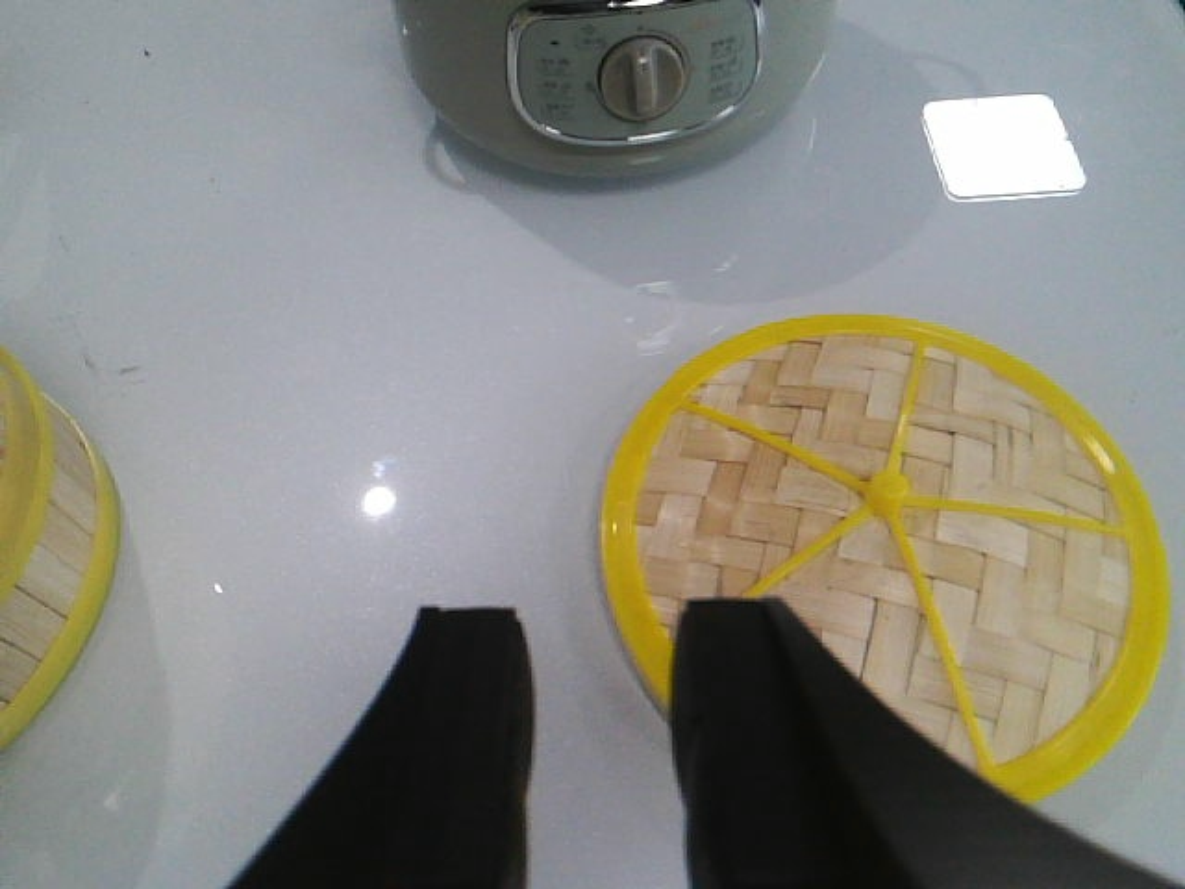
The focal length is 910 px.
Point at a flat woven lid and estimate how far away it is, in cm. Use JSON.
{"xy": [887, 539], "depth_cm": 34.7}
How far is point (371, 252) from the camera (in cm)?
49.8
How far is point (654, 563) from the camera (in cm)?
36.5
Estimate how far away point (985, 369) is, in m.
0.405
